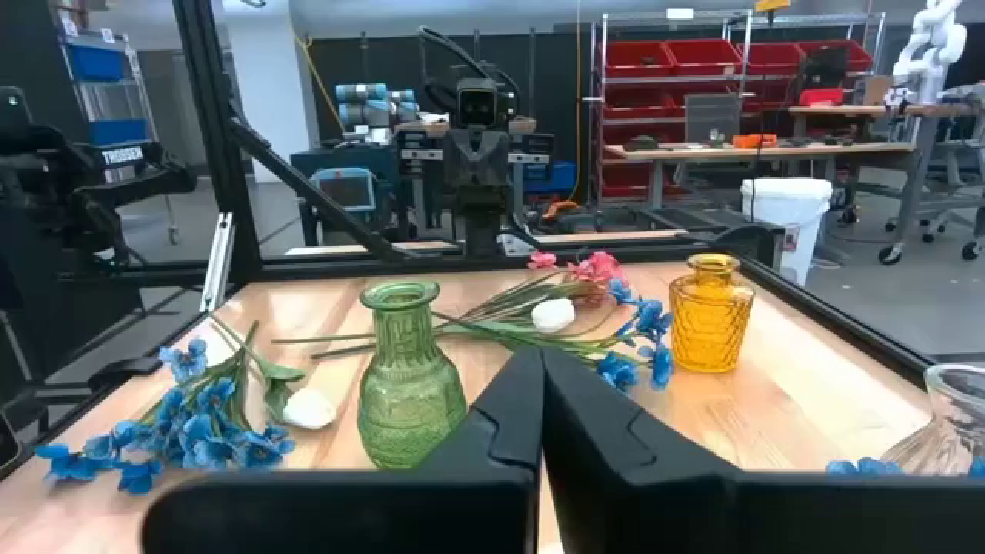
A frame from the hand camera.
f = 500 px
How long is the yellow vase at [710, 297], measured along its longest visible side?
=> 10.6 cm
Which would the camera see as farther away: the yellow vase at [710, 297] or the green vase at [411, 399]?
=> the yellow vase
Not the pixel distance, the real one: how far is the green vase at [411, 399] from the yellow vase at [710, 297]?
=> 27.5 cm
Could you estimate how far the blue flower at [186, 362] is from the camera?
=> 34.3 cm
